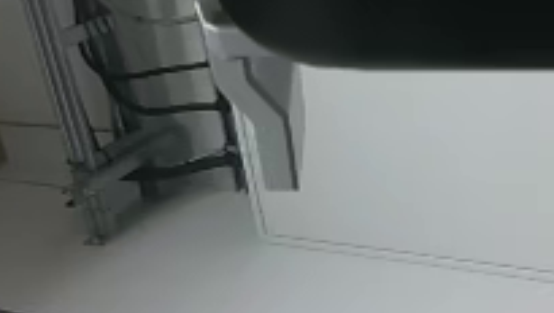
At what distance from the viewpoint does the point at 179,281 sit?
73.77 inches

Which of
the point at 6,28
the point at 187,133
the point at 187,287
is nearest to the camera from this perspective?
the point at 187,287

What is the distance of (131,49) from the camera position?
213.1 cm

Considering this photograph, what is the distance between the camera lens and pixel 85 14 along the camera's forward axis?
79.42 inches

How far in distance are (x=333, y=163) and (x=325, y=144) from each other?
4.5cm

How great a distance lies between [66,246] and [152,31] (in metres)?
0.58

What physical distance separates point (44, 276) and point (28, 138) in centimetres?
72.2

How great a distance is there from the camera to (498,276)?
1656 millimetres

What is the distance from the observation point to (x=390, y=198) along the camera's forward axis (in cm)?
171.4

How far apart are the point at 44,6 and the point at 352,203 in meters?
0.83

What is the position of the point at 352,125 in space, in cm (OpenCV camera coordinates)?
(15.5, -6.4, 168.1)

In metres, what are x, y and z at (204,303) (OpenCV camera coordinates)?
(-0.151, 0.309, 1.774)

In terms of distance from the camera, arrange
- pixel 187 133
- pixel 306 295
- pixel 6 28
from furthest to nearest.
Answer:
pixel 6 28, pixel 187 133, pixel 306 295

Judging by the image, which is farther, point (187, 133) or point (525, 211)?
point (187, 133)

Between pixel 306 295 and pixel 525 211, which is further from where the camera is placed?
pixel 306 295

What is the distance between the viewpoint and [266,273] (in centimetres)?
182.9

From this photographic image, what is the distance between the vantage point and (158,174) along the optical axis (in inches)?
86.71

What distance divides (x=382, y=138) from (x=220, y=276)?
494 millimetres

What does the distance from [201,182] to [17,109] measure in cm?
67.2

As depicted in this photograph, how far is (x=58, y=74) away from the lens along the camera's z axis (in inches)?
78.33

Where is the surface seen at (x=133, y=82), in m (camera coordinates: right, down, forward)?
(-0.359, -0.190, 2.146)

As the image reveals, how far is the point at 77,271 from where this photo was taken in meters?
2.01

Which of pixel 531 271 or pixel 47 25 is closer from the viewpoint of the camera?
pixel 531 271
